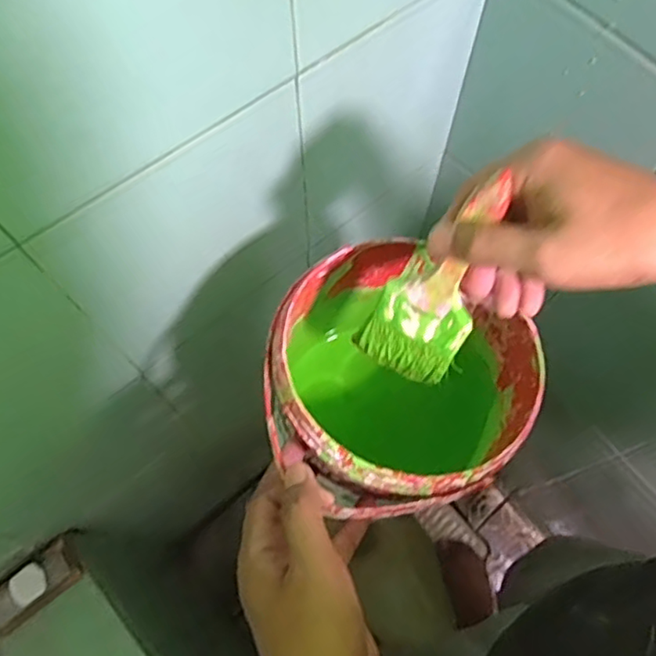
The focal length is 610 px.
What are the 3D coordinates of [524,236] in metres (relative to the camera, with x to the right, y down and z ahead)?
(0.092, -0.043, 0.278)

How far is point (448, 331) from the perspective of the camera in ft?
1.233

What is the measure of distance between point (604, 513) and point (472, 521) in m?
0.453

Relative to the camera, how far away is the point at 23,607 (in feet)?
2.398

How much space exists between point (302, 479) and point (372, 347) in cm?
10.5

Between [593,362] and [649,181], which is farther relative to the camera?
[593,362]

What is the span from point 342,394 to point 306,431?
200 mm

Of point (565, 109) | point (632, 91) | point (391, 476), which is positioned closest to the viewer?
point (391, 476)

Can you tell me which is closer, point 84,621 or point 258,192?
point 258,192

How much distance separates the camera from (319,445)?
384mm

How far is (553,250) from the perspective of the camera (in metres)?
0.271

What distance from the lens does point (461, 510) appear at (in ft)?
4.570

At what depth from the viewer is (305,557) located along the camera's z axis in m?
0.323

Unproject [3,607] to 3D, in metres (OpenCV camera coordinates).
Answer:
(-0.362, 0.311, 0.742)

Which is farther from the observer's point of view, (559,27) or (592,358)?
(592,358)

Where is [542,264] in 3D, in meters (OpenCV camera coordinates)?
(0.100, -0.029, 0.276)

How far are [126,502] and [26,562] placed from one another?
0.259m

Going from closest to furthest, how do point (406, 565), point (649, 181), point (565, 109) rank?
point (649, 181)
point (565, 109)
point (406, 565)

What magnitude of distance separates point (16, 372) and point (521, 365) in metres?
0.829

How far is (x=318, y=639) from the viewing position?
30.8 centimetres

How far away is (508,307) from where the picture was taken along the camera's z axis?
0.340m

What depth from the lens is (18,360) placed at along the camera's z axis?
0.994 m

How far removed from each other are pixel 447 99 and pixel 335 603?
48.3 centimetres
